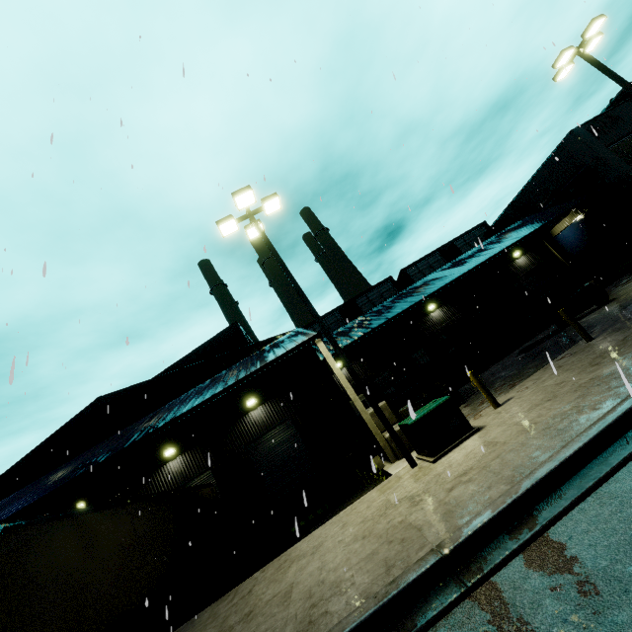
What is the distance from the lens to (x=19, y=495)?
15.0 metres

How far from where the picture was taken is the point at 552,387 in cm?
774

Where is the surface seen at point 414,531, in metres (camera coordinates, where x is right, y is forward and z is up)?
(1.61, 5.19, -3.54)

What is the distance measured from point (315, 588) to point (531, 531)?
373 cm

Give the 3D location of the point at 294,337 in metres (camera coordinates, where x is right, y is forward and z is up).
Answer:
(-1.08, 16.00, -1.08)

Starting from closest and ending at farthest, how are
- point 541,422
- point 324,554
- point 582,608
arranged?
point 582,608 → point 541,422 → point 324,554

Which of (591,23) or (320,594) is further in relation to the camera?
(591,23)

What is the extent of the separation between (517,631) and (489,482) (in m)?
2.54

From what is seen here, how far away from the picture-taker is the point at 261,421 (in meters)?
17.9

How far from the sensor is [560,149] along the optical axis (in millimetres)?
24266

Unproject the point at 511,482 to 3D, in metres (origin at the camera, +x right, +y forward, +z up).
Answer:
(2.95, 4.77, -2.51)

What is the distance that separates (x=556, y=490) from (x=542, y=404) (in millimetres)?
3330

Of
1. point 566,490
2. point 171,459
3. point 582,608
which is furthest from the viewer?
point 171,459

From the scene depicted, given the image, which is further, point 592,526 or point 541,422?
point 541,422

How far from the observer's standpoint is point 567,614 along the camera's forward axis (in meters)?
2.74

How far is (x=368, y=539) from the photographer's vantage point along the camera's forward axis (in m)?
6.00

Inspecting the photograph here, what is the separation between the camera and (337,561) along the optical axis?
5953 mm

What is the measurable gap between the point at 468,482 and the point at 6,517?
49.6 ft

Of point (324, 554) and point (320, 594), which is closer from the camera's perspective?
point (320, 594)

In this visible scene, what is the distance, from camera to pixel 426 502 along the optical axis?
19.7 feet

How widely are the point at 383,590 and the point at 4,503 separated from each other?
65.4 ft

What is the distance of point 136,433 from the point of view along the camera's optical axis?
540 inches

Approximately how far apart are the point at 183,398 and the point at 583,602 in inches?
662
